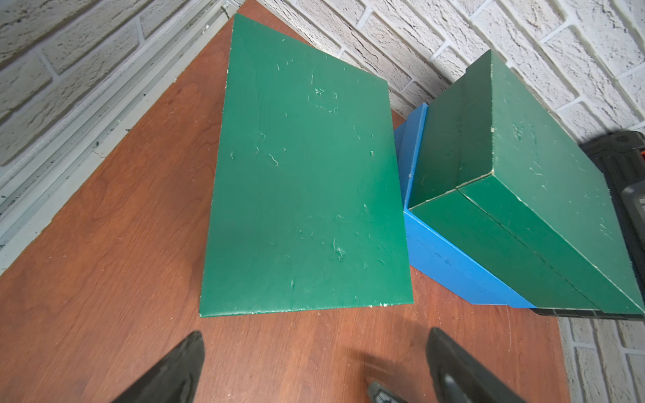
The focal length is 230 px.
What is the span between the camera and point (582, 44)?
0.416m

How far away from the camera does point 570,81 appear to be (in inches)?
18.41

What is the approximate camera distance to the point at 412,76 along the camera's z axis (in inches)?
21.64

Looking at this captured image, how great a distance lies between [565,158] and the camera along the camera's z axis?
0.336 metres

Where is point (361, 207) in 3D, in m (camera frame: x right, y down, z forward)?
(0.056, 0.002, 0.289)

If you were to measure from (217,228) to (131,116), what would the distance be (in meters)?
0.252

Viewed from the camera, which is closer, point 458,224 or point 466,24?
point 458,224

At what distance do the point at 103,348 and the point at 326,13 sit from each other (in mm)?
643

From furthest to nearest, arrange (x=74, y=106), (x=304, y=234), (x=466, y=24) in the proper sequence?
1. (x=466, y=24)
2. (x=74, y=106)
3. (x=304, y=234)

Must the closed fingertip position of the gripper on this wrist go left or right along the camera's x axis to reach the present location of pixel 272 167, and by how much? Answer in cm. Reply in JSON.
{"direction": "left", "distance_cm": 5.1}

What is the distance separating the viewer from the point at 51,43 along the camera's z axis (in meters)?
0.242

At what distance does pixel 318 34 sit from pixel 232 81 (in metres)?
0.373

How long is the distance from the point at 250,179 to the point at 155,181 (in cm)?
16.9

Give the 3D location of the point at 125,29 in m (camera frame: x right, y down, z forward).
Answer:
(-0.278, -0.240, 0.327)

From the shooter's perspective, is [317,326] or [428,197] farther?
[317,326]

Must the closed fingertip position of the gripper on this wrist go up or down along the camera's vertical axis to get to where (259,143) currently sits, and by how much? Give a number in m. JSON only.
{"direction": "up", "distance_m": 0.115}

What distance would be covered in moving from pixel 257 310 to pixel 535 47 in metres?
0.653

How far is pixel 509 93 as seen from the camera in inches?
12.39

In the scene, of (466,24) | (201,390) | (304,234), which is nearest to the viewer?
(304,234)

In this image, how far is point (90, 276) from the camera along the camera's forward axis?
0.257 meters

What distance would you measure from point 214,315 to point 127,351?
6.12 inches

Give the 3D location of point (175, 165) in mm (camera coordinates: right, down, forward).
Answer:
(-205, -54, 324)

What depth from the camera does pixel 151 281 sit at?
27.8 cm

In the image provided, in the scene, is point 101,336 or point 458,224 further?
point 458,224

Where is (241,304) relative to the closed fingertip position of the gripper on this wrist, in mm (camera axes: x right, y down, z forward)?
(-68, 31, 105)

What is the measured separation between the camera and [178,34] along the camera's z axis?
40.1cm

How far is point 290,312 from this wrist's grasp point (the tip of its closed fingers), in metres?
0.267
